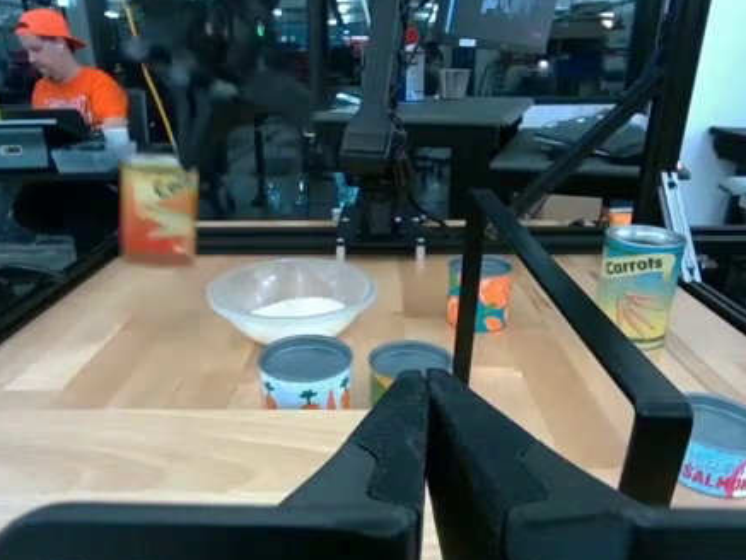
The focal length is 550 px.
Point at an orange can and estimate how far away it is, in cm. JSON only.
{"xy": [161, 186], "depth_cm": 50.3}
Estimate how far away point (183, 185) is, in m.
0.51
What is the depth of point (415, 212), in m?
0.80
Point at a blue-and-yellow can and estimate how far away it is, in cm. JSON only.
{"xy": [642, 248], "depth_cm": 46.4}
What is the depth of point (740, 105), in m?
2.67
